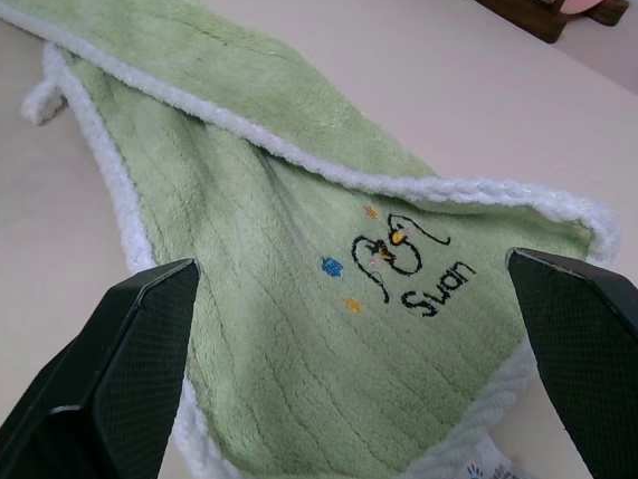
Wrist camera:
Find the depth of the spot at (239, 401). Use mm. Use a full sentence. The spot at (239, 401) appears at a camera distance of 134 mm.
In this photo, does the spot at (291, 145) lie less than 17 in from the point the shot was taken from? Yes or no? yes
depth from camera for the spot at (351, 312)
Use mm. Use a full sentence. The estimated depth of the spot at (351, 312) from the camera is 164 mm.
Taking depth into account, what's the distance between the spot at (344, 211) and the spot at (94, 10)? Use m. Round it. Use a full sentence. The vector from the spot at (344, 211) to the spot at (94, 10) has a length of 0.21 m.
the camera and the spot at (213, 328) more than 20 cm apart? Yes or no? no
